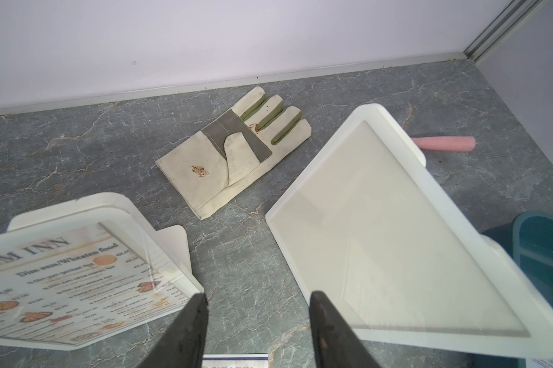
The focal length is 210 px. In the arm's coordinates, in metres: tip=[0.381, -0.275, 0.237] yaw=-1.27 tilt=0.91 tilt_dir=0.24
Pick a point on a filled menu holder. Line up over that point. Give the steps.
Filled menu holder: at (132, 212)
Going straight down, the gripper lands at: (242, 296)
Offset right in the picture ≈ -0.074 m
Offset up in the picture ≈ 0.047 m
Picture right, in the arm's axes = (cos(yaw), sin(yaw)) = (cos(-1.27), sin(-1.27)) = (0.296, -0.955)
Picture up, in the arm's axes = (-sin(yaw), cos(yaw)) = (0.955, 0.296)
Move = offset right × picture right + offset up × picture up = -0.074 × (0.296, -0.955) + 0.047 × (0.955, 0.296) = (0.023, 0.085) m
New position = tip + move = (0.381, -0.275) + (0.023, 0.085) = (0.404, -0.190) m
Length of the move = √(0.023² + 0.085²) = 0.088 m
Lined up before the move (within 0.02 m)? 0.088 ≥ 0.02, so no
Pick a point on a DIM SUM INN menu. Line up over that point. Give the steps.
DIM SUM INN menu: at (47, 280)
Going straight down, the gripper lands at: (242, 296)
Offset right in the picture ≈ -0.139 m
Offset up in the picture ≈ 0.013 m
Picture right, in the arm's axes = (cos(yaw), sin(yaw)) = (cos(-1.27), sin(-1.27)) = (0.296, -0.955)
Picture up, in the arm's axes = (-sin(yaw), cos(yaw)) = (0.955, 0.296)
Move = offset right × picture right + offset up × picture up = -0.139 × (0.296, -0.955) + 0.013 × (0.955, 0.296) = (-0.029, 0.137) m
New position = tip + move = (0.381, -0.275) + (-0.029, 0.137) = (0.352, -0.138) m
Length of the move = √((-0.029)² + 0.137²) = 0.140 m
Lined up before the move (within 0.02 m)? 0.140 ≥ 0.02, so no
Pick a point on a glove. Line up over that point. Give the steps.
Glove: at (237, 152)
Going straight down, the gripper lands at: (242, 296)
Offset right in the picture ≈ -0.012 m
Offset up in the picture ≈ 0.212 m
Picture right, in the arm's axes = (cos(yaw), sin(yaw)) = (cos(-1.27), sin(-1.27)) = (0.296, -0.955)
Picture up, in the arm's axes = (-sin(yaw), cos(yaw)) = (0.955, 0.296)
Move = offset right × picture right + offset up × picture up = -0.012 × (0.296, -0.955) + 0.212 × (0.955, 0.296) = (0.199, 0.074) m
New position = tip + move = (0.381, -0.275) + (0.199, 0.074) = (0.580, -0.201) m
Length of the move = √(0.199² + 0.074²) = 0.212 m
Lined up before the move (within 0.02 m)? 0.212 ≥ 0.02, so no
